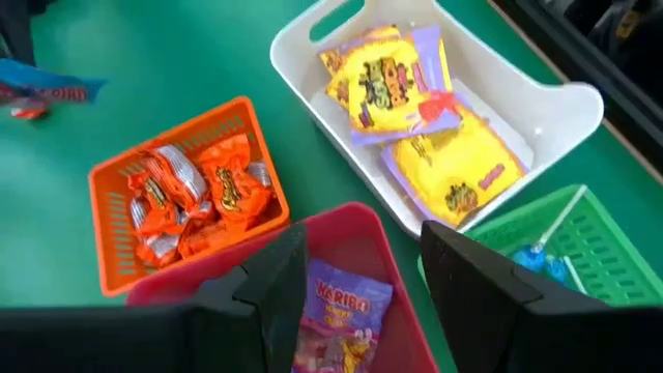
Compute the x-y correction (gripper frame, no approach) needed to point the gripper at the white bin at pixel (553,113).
Right: 13.4 cm / up: 2.3 cm

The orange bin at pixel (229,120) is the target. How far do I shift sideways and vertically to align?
Left: 9.6 cm / up: 0.7 cm

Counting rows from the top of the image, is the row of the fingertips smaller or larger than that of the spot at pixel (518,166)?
Larger

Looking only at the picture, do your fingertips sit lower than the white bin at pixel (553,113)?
Yes

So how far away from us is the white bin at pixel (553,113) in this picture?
Around 21.8 cm

